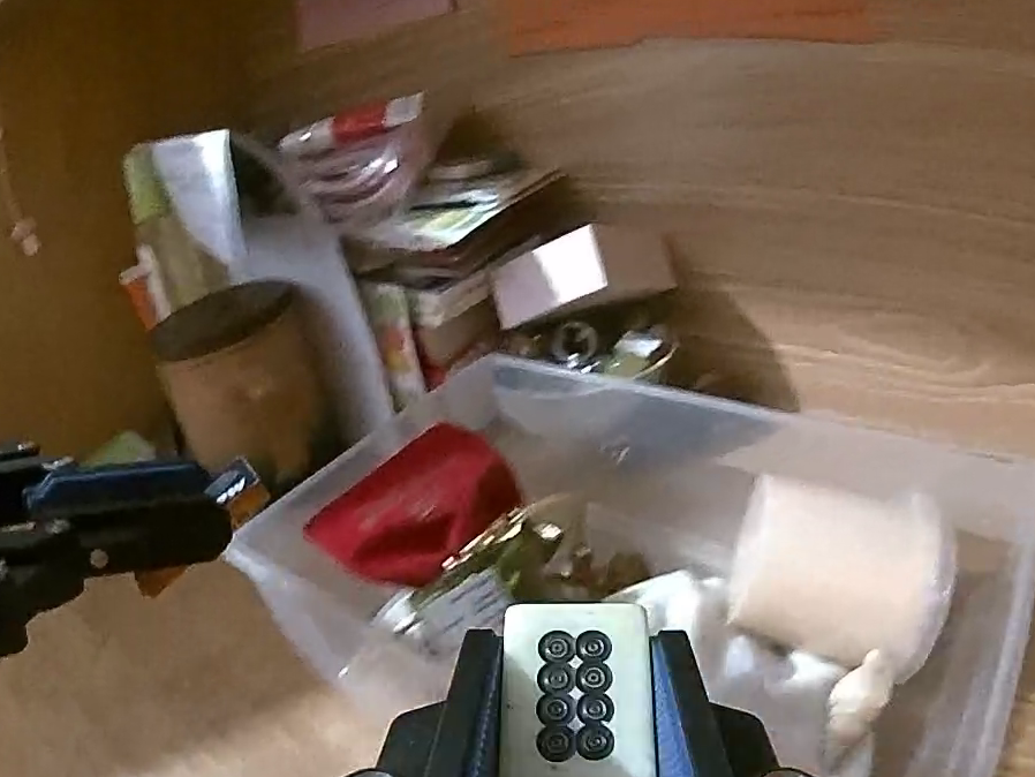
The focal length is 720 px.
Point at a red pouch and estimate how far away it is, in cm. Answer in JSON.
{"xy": [422, 506], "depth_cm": 25.4}
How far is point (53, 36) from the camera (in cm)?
32.3
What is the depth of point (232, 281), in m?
0.416
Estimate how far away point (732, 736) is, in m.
0.091
